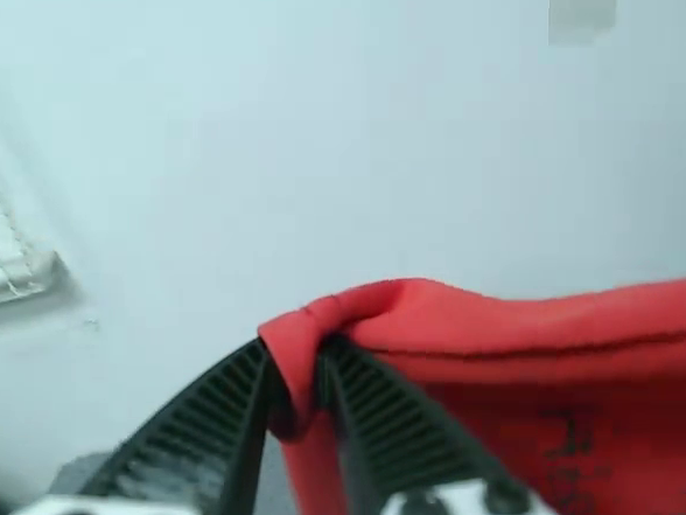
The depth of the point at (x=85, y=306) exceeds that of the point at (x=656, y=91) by 91mm.
